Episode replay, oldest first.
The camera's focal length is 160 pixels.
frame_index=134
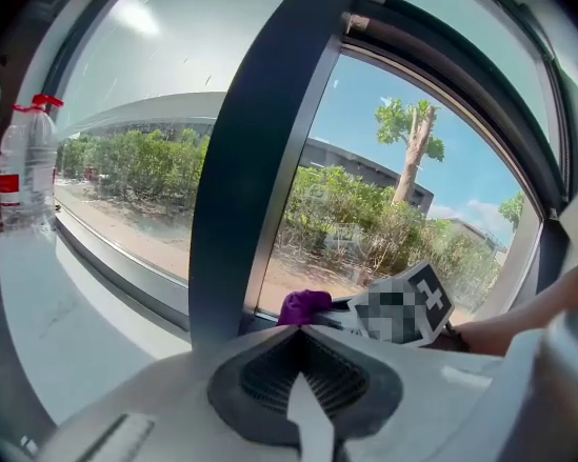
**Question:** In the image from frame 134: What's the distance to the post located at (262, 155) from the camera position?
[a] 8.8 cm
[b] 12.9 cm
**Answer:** b

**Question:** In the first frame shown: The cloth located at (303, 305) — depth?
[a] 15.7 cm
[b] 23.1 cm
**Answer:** b

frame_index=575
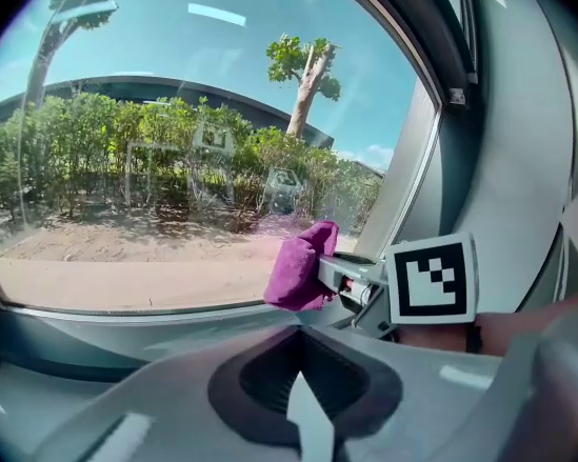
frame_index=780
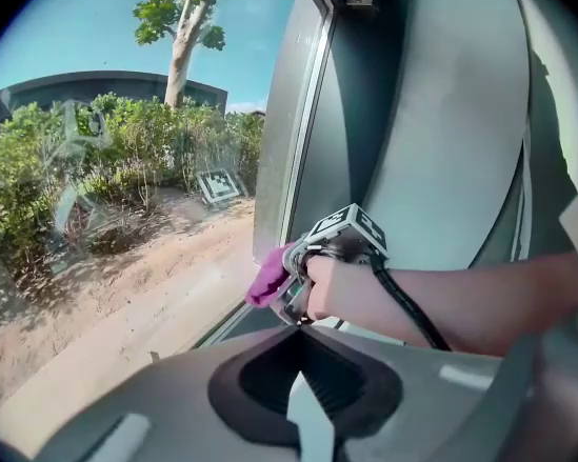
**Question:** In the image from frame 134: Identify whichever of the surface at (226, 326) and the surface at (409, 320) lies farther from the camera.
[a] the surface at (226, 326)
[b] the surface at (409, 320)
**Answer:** a

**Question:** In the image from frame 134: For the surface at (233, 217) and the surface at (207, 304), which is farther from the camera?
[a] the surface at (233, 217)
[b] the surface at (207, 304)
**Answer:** b

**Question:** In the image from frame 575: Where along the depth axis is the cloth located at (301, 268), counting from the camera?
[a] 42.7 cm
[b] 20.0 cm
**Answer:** b

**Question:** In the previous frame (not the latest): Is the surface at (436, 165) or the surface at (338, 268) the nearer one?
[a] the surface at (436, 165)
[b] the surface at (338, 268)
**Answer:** b

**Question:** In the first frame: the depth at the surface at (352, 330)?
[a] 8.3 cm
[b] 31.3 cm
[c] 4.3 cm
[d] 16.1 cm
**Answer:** d

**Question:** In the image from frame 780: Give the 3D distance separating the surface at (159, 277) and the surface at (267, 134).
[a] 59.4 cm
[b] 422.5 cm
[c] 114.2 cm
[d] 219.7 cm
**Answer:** a

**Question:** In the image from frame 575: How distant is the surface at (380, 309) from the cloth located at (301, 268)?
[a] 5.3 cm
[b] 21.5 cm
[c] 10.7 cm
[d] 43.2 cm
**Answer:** c

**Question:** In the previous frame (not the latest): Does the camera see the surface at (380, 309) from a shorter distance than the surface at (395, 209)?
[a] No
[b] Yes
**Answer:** b

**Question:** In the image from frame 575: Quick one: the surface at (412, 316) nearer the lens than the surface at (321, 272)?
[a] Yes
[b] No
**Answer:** a

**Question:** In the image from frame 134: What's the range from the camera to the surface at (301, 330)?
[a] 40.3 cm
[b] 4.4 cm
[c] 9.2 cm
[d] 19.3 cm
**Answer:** c

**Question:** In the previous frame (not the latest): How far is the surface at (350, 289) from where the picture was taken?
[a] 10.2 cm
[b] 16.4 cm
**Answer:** b

